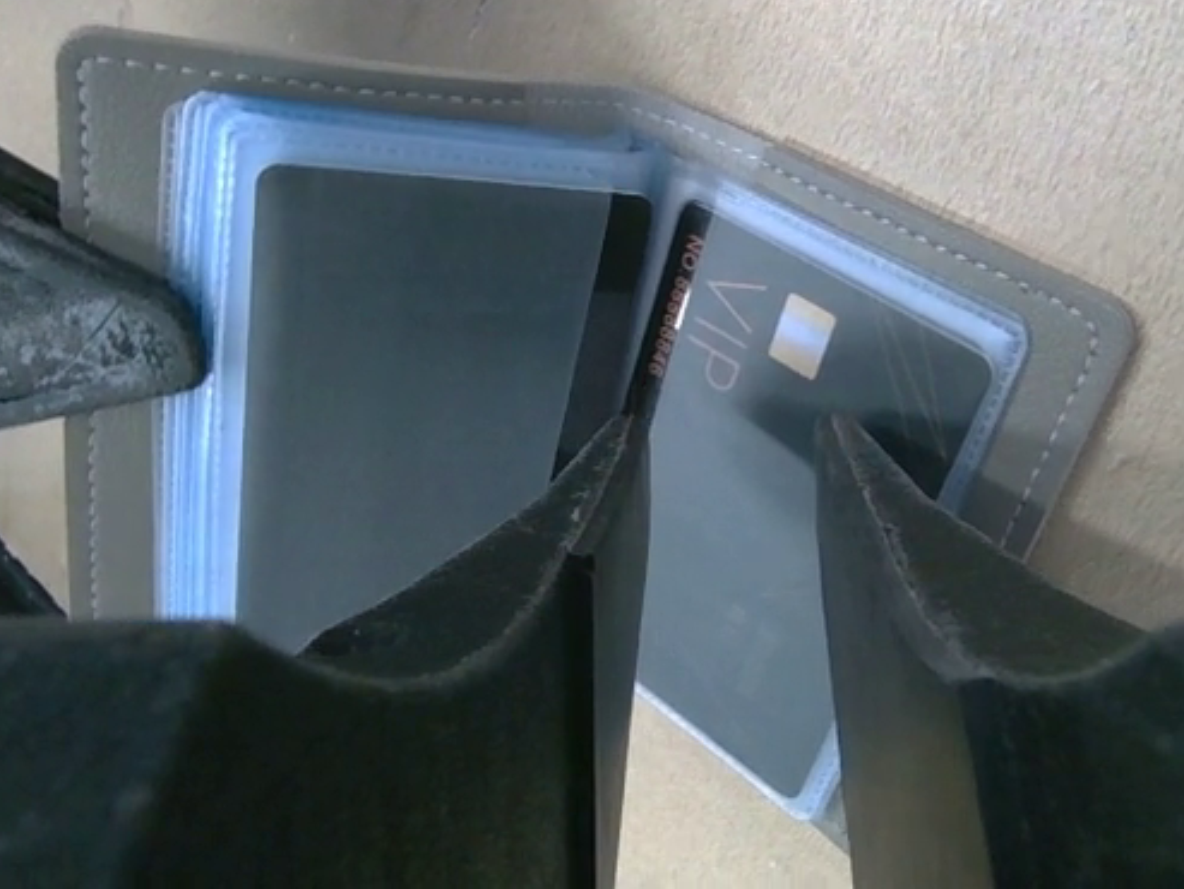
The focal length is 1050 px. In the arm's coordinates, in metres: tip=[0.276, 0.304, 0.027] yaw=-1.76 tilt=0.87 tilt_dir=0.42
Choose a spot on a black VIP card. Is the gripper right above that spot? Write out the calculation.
Black VIP card: at (784, 349)
Going straight down, the gripper lands at: (782, 412)
Gap right in the image ≈ 0.000 m
Gap up in the image ≈ 0.010 m
Image right, in the arm's axes = (cos(yaw), sin(yaw)) = (cos(-1.76), sin(-1.76)) = (-0.188, -0.982)
Image up, in the arm's axes = (-sin(yaw), cos(yaw)) = (0.982, -0.188)
Move = gap right · image right + gap up · image up = 0.000 · (-0.188, -0.982) + 0.010 · (0.982, -0.188) = (0.010, -0.002) m
New position = tip + move = (0.276, 0.304) + (0.010, -0.002) = (0.286, 0.302) m
Length of the move = √(0.010² + (-0.002)²) = 0.010 m
Lined up (within 0.02 m)? 0.010 < 0.02, so yes
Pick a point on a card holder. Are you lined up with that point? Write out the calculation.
Card holder: at (882, 313)
Going straight down, the gripper lands at: (782, 412)
Gap right in the image ≈ 0.017 m
Gap up in the image ≈ 0.018 m
Image right, in the arm's axes = (cos(yaw), sin(yaw)) = (cos(-1.76), sin(-1.76)) = (-0.188, -0.982)
Image up, in the arm's axes = (-sin(yaw), cos(yaw)) = (0.982, -0.188)
Move = gap right · image right + gap up · image up = 0.017 · (-0.188, -0.982) + 0.018 · (0.982, -0.188) = (0.014, -0.020) m
New position = tip + move = (0.276, 0.304) + (0.014, -0.020) = (0.290, 0.284) m
Length of the move = √(0.014² + (-0.020)²) = 0.024 m
Lined up (within 0.02 m)? 0.024 ≥ 0.02, so no
